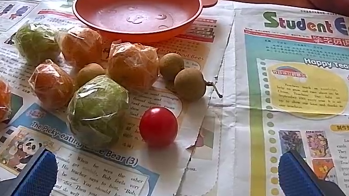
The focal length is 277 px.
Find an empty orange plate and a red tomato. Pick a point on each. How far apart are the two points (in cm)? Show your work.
Empty orange plate: pixel (136, 12), depth ≈ 33.6 cm
Red tomato: pixel (157, 125), depth ≈ 18.3 cm
Gap in the image plane ≈ 11.8 cm
Depth gap = 33.6 - 18.3 = 15.3 cm
Distance = √(gap in the image plane² + depth gap²) = √(11.8² + 15.3²) = 19.3 cm
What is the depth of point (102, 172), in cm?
17.9
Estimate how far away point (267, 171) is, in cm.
17.6
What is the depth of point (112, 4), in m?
0.349
